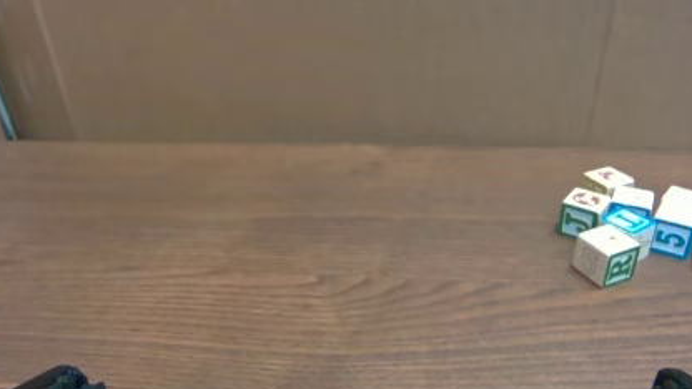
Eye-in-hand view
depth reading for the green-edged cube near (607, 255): 36.7 cm.
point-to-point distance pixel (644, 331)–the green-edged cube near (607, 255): 5.5 cm.
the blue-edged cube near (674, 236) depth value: 40.1 cm.
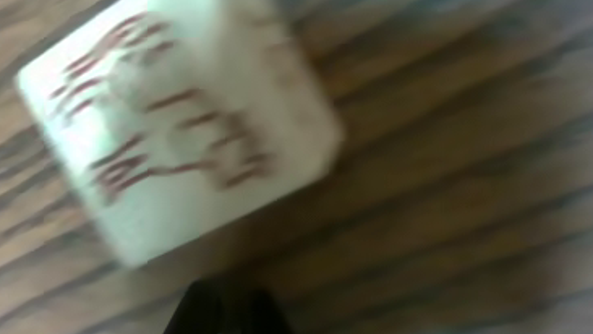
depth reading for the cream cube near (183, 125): 6.3 cm.
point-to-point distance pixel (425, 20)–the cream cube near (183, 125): 4.4 cm.
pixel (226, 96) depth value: 6.2 cm.
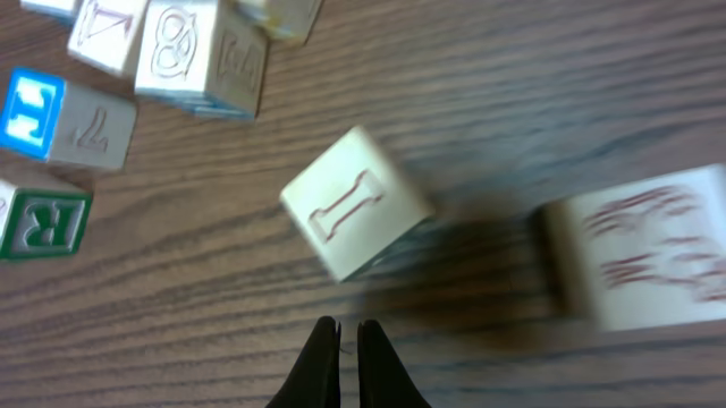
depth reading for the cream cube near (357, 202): 9.5 cm.
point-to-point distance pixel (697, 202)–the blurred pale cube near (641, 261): 1.6 cm.
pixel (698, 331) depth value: 9.6 cm.
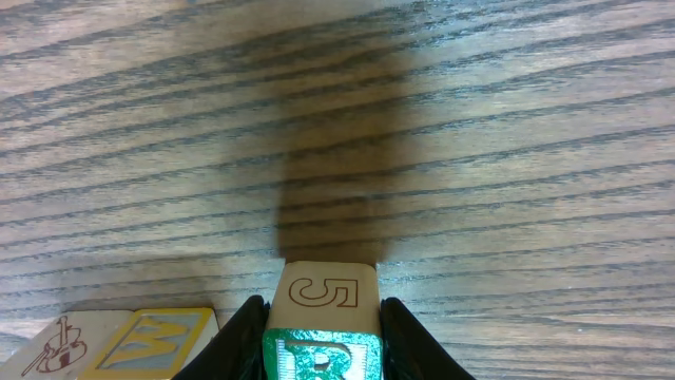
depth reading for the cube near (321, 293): 9.6 cm.
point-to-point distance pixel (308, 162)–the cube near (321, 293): 3.8 cm.
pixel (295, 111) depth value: 9.5 cm.
